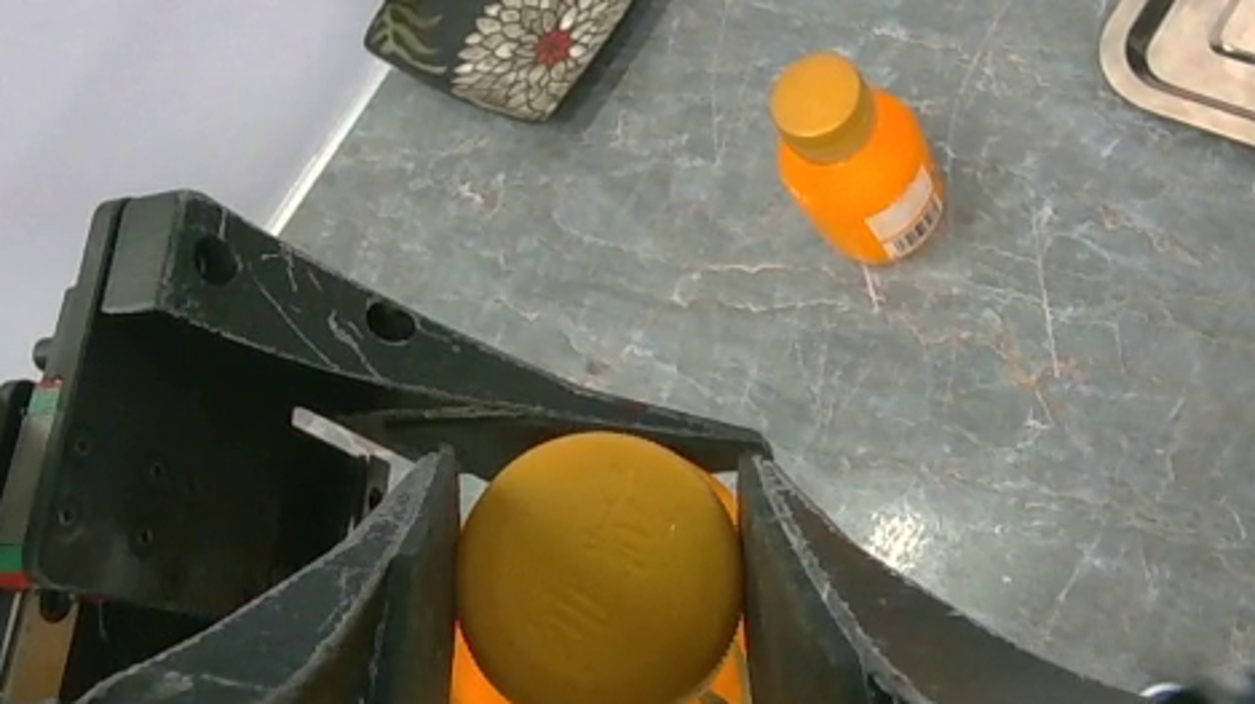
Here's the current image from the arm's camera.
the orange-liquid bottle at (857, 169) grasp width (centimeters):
6
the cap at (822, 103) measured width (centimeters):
4
